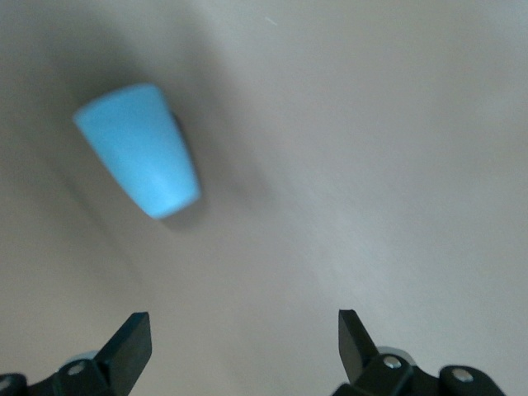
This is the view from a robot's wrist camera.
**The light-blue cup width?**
around 2.7 inches

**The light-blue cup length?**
around 4.4 inches

